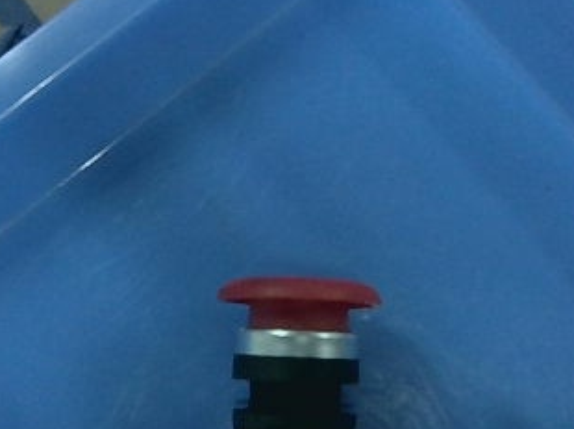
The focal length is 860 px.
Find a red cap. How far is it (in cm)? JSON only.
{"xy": [286, 302], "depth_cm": 19.0}
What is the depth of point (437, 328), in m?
0.218
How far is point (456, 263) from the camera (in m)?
0.220
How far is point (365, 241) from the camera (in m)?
0.222
